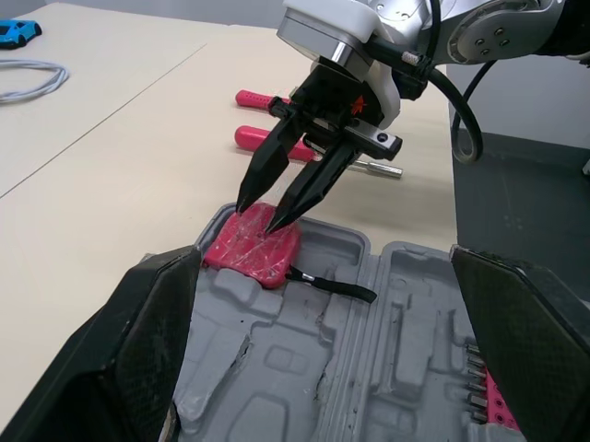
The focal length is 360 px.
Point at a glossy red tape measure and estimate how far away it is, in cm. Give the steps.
Pixel: (253, 250)
Edges: (223, 227), (293, 260)
Size in pixels = √((293 − 223)² + (260 − 227)²) = 77 px
True size ≈ 5.7 cm
Distance from the camera = focal length × true size / size in pixels = 360 × 5.7 / 77 = 26.6 cm
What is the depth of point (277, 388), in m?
0.201
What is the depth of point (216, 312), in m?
0.230
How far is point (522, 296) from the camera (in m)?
0.070
